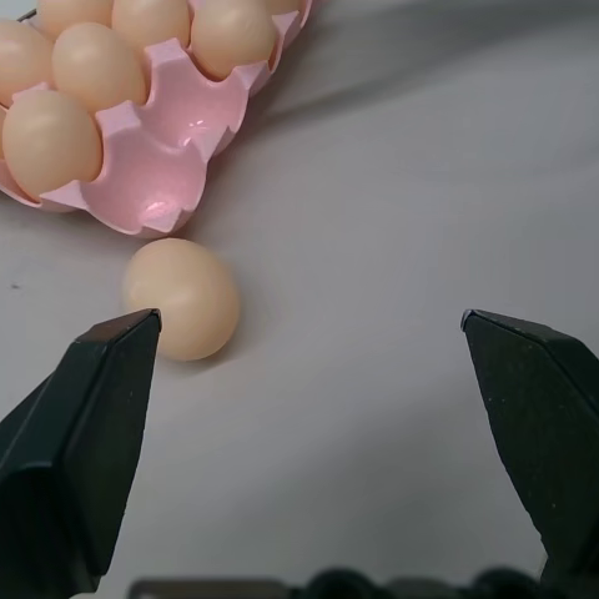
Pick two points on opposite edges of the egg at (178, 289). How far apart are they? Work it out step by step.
True span ≈ 4.3 cm
Edge pixels: (147, 245), (220, 348)
Span in the image = √((220 - 147)² + (348 - 245)²) = 126 px
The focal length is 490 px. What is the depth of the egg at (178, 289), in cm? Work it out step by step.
Depth = focal length · true span / span in the image = 490 · 4.3 / 126 = 16.7 cm
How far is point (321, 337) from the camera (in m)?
0.180
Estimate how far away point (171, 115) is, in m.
0.227
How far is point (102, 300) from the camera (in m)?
0.195
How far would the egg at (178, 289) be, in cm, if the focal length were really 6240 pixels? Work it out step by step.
Depth = focal length · true span / span in the image = 6240 · 4.3 / 126 = 213.0 cm
